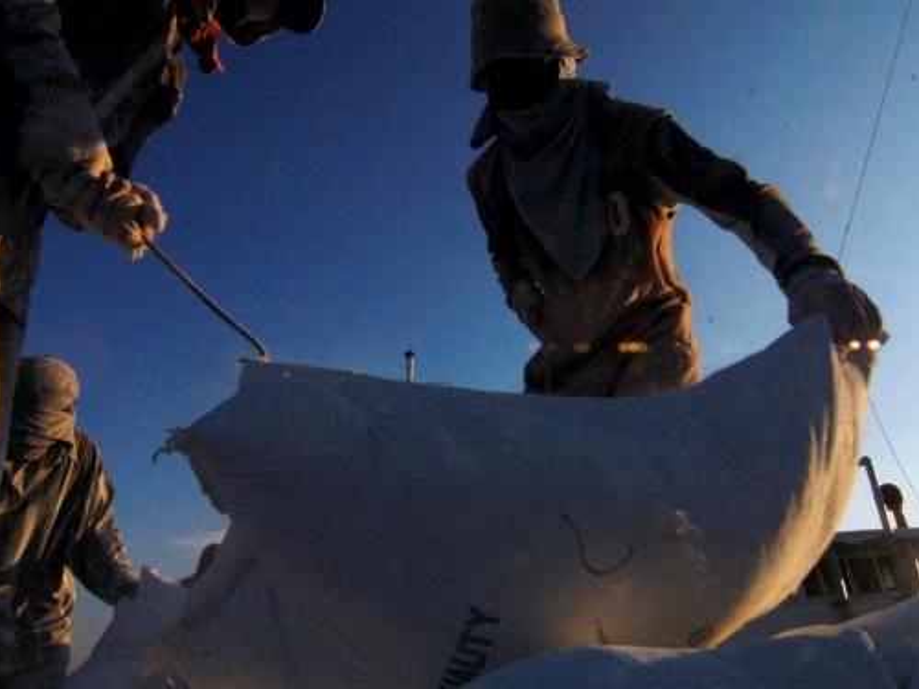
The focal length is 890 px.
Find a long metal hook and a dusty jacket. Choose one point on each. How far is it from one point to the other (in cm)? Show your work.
Long metal hook: at (210, 304), depth ≈ 129.0 cm
Dusty jacket: at (633, 254), depth ≈ 183.2 cm
Offset in the image plane ≈ 72.5 cm
Depth offset = 183.2 − 129.0 = 54.2 cm
Straight-line distance = √(offset in the image plane² + depth offset²) = √(72.5² + 54.2²) = 90.5 cm
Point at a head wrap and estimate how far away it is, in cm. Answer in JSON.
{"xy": [555, 169], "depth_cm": 188.6}
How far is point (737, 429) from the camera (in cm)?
110.1
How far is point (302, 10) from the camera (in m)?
1.875
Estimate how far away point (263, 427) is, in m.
0.952
